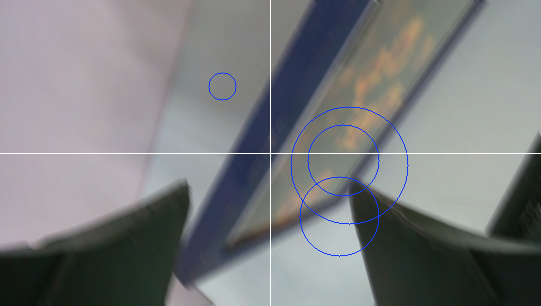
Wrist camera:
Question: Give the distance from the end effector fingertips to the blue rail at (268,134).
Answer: 3.0 centimetres

